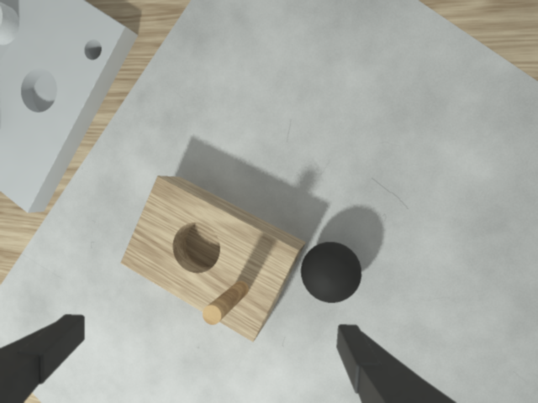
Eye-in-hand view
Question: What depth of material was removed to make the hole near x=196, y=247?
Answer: Approx. 0.8 in.

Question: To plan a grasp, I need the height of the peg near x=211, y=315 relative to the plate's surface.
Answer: Approx. 2.0 in.

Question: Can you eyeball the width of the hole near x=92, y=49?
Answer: Approx. 0.6 in.

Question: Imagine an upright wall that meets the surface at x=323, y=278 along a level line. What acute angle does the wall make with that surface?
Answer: Approx. 80°.

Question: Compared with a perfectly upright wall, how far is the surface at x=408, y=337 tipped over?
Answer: Approx. 90°.

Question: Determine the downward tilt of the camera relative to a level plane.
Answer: Approx. 77°.

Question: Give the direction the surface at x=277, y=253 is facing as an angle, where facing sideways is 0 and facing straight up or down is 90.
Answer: Approx. 90°.

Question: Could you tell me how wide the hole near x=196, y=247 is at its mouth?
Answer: Approx. 1.4 in.

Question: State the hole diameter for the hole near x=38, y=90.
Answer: Approx. 1.4 in.

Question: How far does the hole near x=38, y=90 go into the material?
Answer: Approx. 0.4 in.

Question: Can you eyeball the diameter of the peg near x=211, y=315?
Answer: Approx. 0.4 in.

